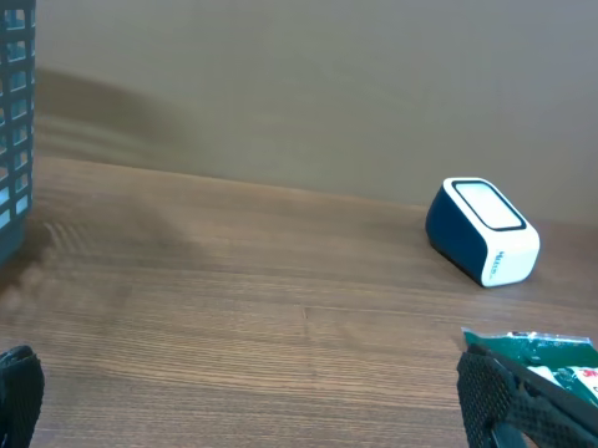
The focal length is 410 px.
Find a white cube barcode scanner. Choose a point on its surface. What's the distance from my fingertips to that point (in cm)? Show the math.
Where the fingertips would meet: pixel (248, 367), depth ≈ 9.5 cm
White cube barcode scanner: pixel (480, 232), depth ≈ 45.0 cm
Forward = object depth − fingertip depth = 45.0 − 9.5 = 35.5 cm
Right of the fingertips ≈ 25.5 cm
Down from the fingertips ≈ -2.6 cm
Distance = √(forward² + right² + down²) = √(35.5² + 25.5² + (-2.6)²) = 43.8 cm
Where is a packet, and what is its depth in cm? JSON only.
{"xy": [560, 356], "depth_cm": 36.4}
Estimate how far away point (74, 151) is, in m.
0.611
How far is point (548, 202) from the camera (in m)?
0.654
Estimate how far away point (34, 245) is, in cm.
41.0
